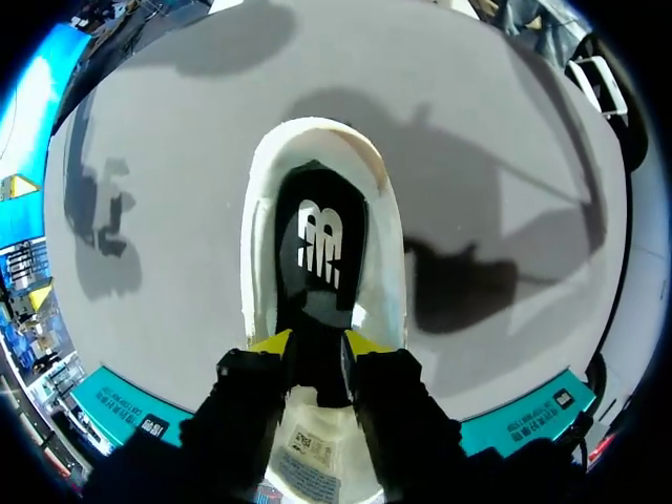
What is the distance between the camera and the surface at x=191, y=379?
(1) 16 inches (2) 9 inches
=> (2)
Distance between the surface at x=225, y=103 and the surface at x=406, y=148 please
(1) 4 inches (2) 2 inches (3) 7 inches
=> (3)
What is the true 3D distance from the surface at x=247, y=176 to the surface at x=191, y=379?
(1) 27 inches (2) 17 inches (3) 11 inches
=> (3)
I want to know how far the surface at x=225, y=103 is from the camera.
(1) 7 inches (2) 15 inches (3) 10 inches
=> (1)
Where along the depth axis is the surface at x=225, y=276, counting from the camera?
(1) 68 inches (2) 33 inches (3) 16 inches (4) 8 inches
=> (4)
